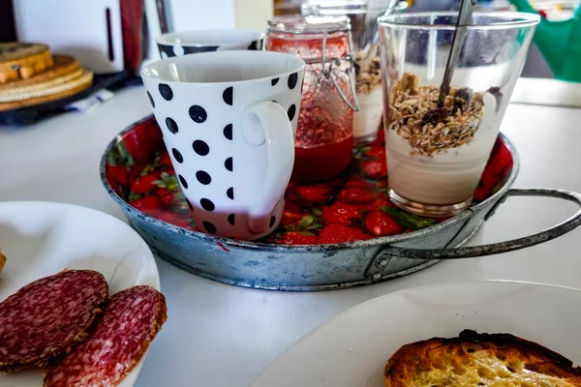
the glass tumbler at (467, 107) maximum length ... 13.0 cm.
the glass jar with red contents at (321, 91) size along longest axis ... 11.3 cm.
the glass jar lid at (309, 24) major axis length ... 5.7 cm.
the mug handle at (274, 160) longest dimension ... 6.9 cm.
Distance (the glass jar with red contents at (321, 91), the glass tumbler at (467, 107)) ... 10.7 cm.
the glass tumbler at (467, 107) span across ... 7.7 cm.
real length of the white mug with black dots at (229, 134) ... 10.4 cm.
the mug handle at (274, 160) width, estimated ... 2.9 cm.
